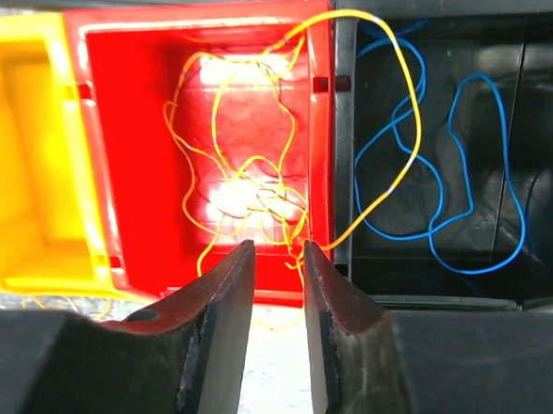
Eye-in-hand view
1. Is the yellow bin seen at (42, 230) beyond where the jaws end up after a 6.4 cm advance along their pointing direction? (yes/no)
yes
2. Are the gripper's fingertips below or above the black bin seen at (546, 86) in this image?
In the image, the gripper's fingertips are below the black bin seen at (546, 86).
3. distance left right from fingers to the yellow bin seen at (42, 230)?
19.2 cm to the left or so.
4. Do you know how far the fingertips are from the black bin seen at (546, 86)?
approx 16.6 cm
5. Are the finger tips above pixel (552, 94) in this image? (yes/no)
No.
